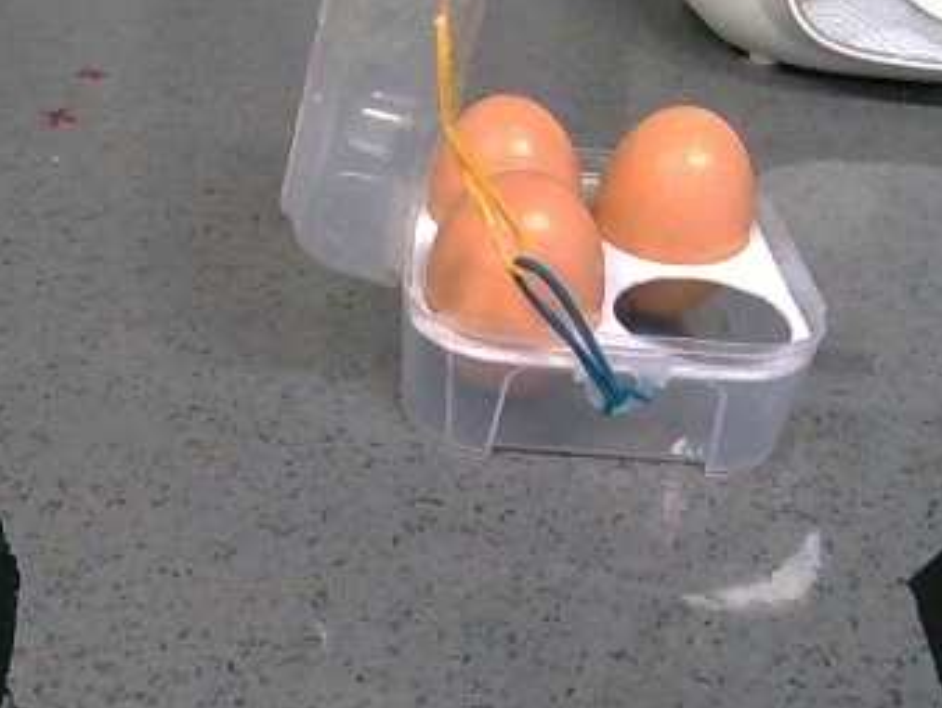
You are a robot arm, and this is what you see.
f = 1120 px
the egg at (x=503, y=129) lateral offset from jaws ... Right 26 millimetres
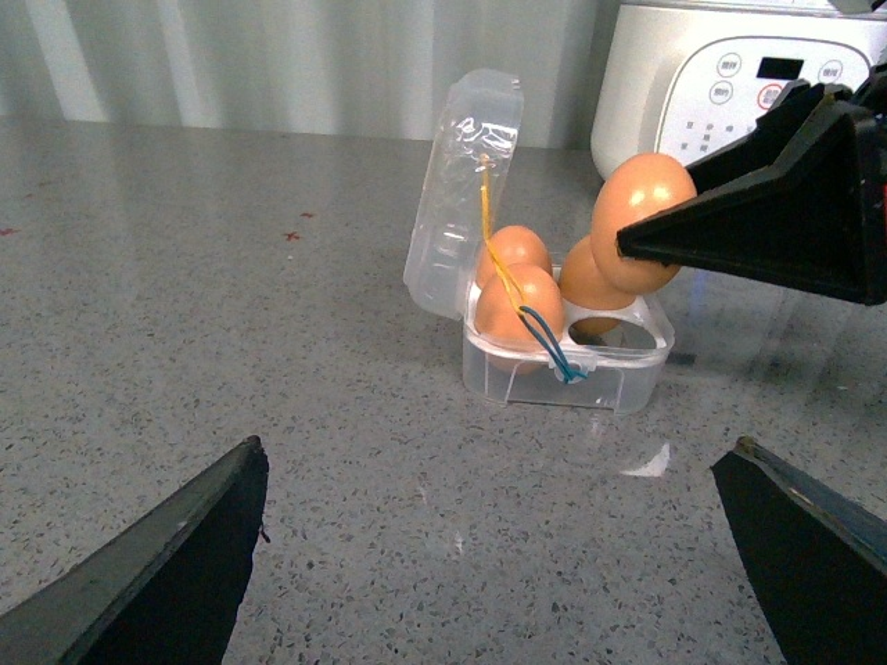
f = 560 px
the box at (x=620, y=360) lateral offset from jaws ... Right 70 millimetres
